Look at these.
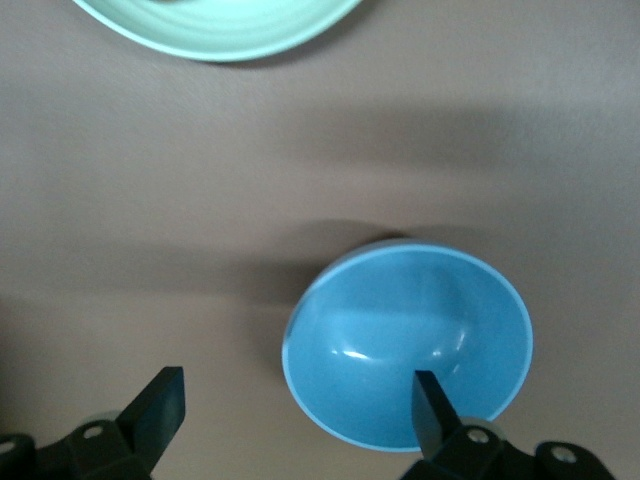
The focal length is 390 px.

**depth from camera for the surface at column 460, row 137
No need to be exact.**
Approximately 9 in.

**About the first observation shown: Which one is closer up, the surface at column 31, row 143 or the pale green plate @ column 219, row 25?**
The pale green plate @ column 219, row 25.

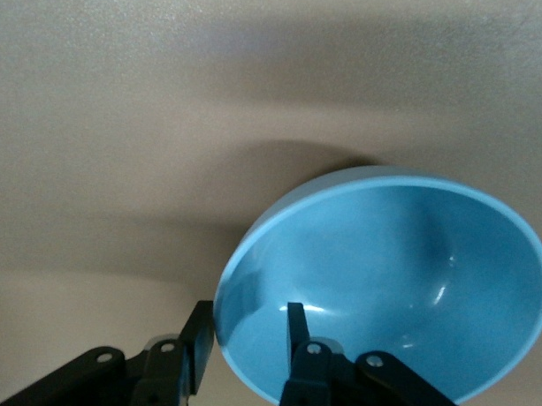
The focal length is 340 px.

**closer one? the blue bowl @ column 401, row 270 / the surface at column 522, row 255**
The surface at column 522, row 255.

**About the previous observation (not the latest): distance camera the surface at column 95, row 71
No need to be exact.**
Approximately 8 in.

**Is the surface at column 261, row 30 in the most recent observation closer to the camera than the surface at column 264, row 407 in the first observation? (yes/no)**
Yes.

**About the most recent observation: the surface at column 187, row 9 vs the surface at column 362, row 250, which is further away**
The surface at column 362, row 250.

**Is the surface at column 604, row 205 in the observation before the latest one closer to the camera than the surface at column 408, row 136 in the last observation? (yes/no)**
No.

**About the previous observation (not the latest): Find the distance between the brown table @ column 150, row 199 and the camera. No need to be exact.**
Approximately 9 in.

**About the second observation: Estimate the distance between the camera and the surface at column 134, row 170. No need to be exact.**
Approximately 7 in.

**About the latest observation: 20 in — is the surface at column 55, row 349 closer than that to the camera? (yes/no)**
Yes.

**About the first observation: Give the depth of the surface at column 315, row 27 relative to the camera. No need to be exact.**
Approximately 7 in.

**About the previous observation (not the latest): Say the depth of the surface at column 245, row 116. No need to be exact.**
Approximately 9 in.

